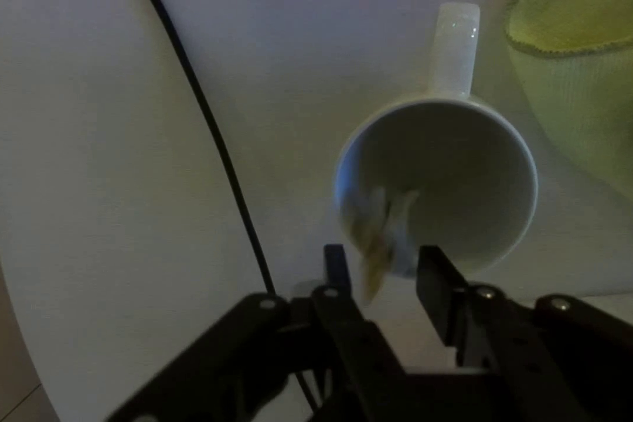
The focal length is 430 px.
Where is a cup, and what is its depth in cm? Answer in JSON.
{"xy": [470, 195], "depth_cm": 20.5}
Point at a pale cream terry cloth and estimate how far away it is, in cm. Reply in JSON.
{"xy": [593, 47], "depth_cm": 21.0}
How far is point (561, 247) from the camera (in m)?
0.278
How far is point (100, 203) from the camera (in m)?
0.383
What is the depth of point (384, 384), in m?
0.082
